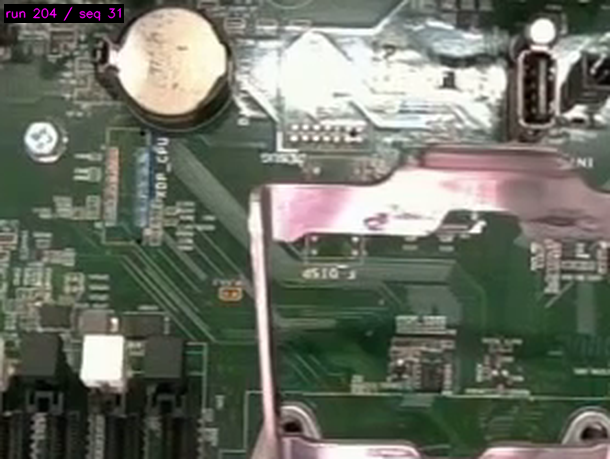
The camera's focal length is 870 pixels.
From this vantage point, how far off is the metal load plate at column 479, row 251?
From the viewpoint of this photo, the metal load plate at column 479, row 251 is 16.1 centimeters away.
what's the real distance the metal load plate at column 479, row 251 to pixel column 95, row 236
The segment joining the metal load plate at column 479, row 251 and pixel column 95, row 236 has a length of 7.1 centimeters.
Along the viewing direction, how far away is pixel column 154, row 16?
The distance from the camera to pixel column 154, row 16 is 16.6 centimeters.
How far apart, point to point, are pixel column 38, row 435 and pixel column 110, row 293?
Measured in 3D, the distance from pixel column 38, row 435 to pixel column 110, row 293 is 2.8 centimeters.
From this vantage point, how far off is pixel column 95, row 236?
The z-distance from the camera to pixel column 95, row 236 is 16.6 centimeters.
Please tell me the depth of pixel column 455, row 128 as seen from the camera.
The camera's distance to pixel column 455, row 128 comes out to 16.5 centimeters.
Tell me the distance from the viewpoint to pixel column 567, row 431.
Pixel column 567, row 431 has a depth from the camera of 15.4 centimeters.
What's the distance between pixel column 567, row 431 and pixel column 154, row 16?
The distance from pixel column 567, row 431 to pixel column 154, row 16 is 10.7 centimeters.
